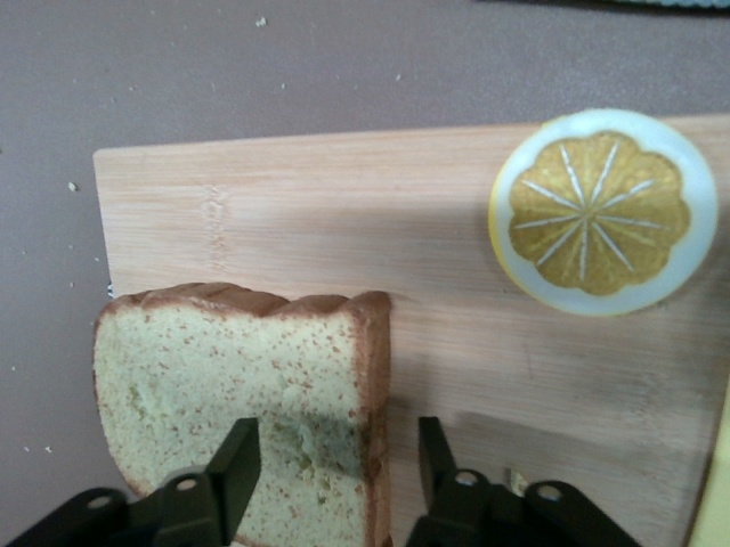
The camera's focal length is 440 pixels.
Measured from the camera, the lemon slice seen at (x=603, y=210) is 4.9in away.
The camera sees the surface at (x=288, y=287) at a depth of 6.9in.
The surface at (x=332, y=71) appears at a camera distance of 6.4in.
The surface at (x=168, y=30) is at a depth of 7.4in.
The z-distance from the camera to the surface at (x=189, y=229) is 7.4in.
Taking depth into account, the surface at (x=200, y=328) and the lemon slice seen at (x=603, y=210) are 5.8in apart.
Between the surface at (x=538, y=111) and the surface at (x=200, y=328), the object deeper in the scene is the surface at (x=200, y=328).
Between the surface at (x=168, y=30) and the surface at (x=189, y=229), the distance is 3.4in.
